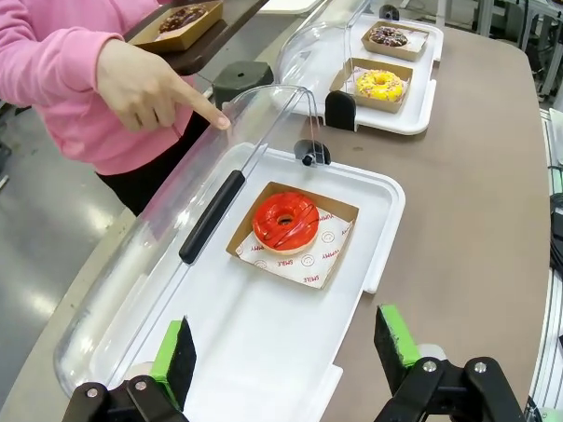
<question>how far between pixel (428, 285) and pixel (217, 348)
(in mm) A rough figure will do.</question>
<answer>286mm</answer>
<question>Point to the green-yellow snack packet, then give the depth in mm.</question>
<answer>The camera can't see the green-yellow snack packet from here.</answer>
<question>Depth reading at the red donut located at (284, 221)? (in mm) A rough figure will do.</question>
<answer>475mm</answer>
